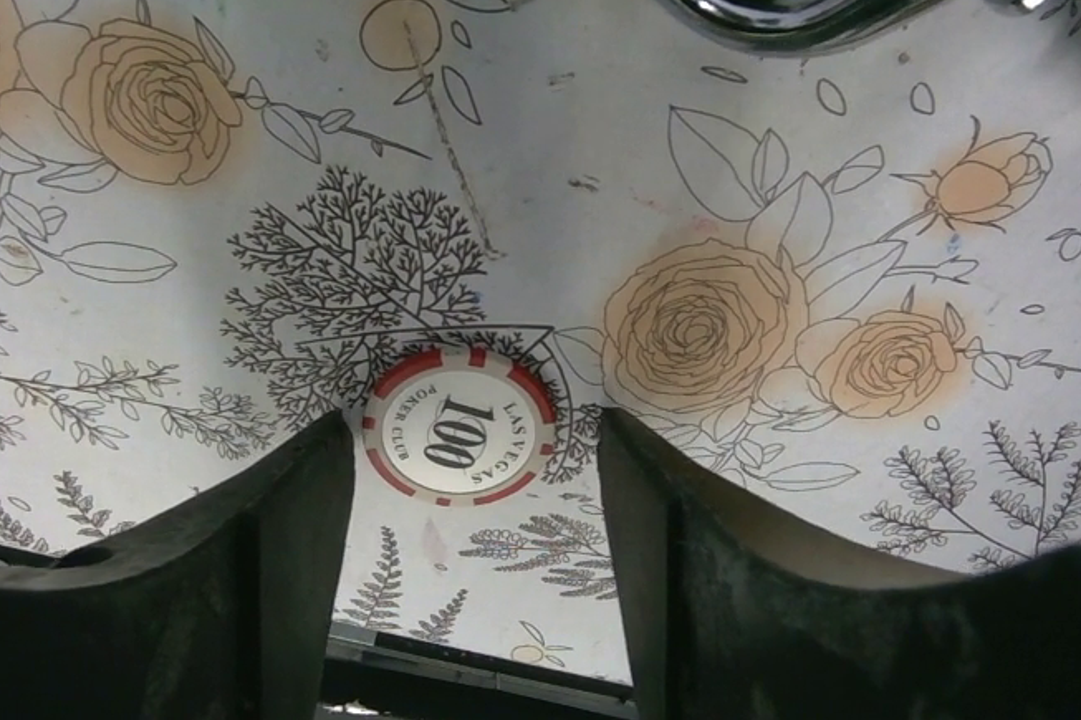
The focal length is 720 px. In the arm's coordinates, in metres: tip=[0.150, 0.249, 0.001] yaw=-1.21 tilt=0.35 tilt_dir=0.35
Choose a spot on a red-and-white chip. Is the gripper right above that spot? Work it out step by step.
Red-and-white chip: at (459, 412)
Where the gripper would land: (474, 419)
Offset right in the picture ≈ -0.002 m
Offset up in the picture ≈ 0.002 m
Picture right, in the arm's axes = (cos(yaw), sin(yaw)) = (cos(-1.21), sin(-1.21)) = (0.353, -0.936)
Picture up, in the arm's axes = (-sin(yaw), cos(yaw)) = (0.936, 0.353)
Move = offset right × picture right + offset up × picture up = -0.002 × (0.353, -0.936) + 0.002 × (0.936, 0.353) = (0.001, 0.003) m
Target = tip + move = (0.150, 0.249) + (0.001, 0.003) = (0.151, 0.252) m
Length of the move = √(0.001² + 0.003²) = 0.003 m
Lined up (within 0.02 m)? 0.003 < 0.02, so yes
